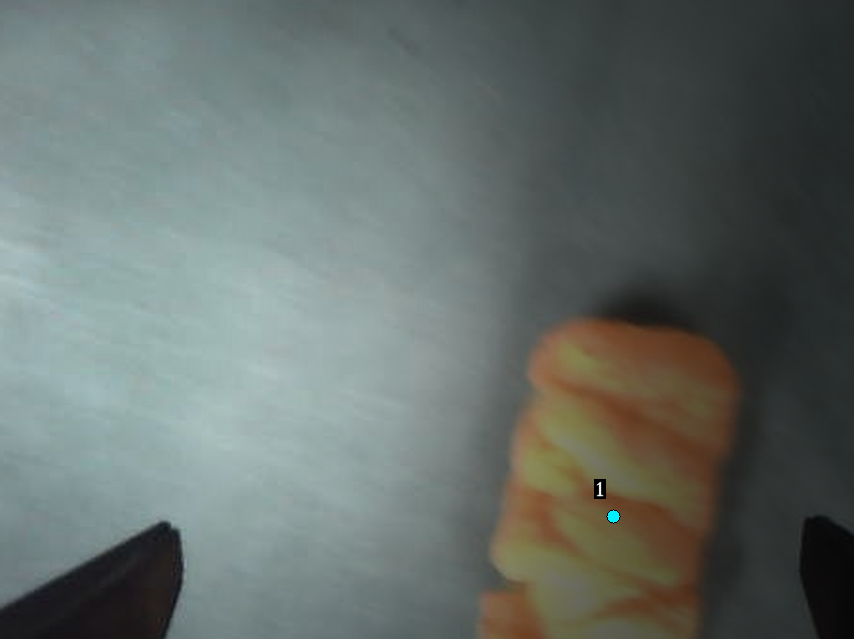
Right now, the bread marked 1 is 4.1 inches from the gripper tips.
